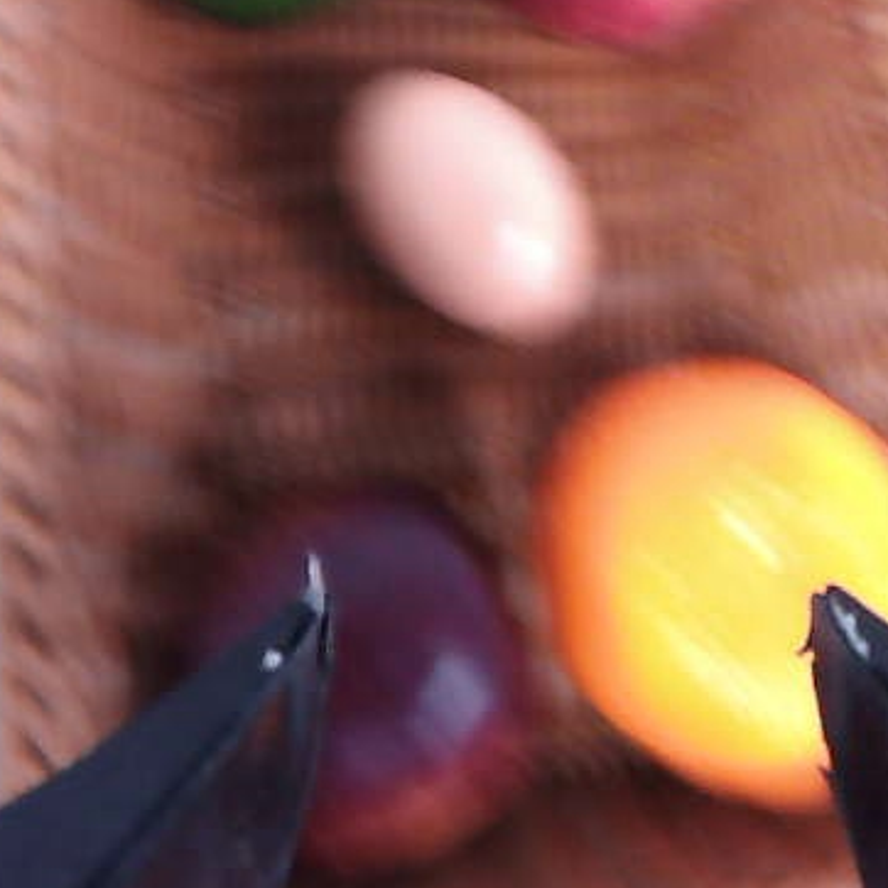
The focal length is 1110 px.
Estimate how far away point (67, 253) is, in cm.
20.4
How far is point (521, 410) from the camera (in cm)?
26.1
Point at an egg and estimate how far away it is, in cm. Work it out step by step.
Pixel: (467, 199)
Endpoints: (398, 275), (541, 131)
Size in pixels = sqrt((541 - 398)^2 + (275 - 131)^2) = 203 px
True size: about 4.4 cm
Distance = focal length * true size / size in pixels = 1110 * 4.4 / 203 = 24.1 cm
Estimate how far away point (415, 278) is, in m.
0.23
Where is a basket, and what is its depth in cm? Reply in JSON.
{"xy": [195, 347], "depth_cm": 24.3}
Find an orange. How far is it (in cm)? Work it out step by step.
Pixel: (712, 491)
Endpoints: (610, 719), (856, 420)
Size in pixels = sqrt((856 - 610)^2 + (719 - 420)^2) = 387 px
True size: about 7.4 cm
Distance = focal length * true size / size in pixels = 1110 * 7.4 / 387 = 21.2 cm
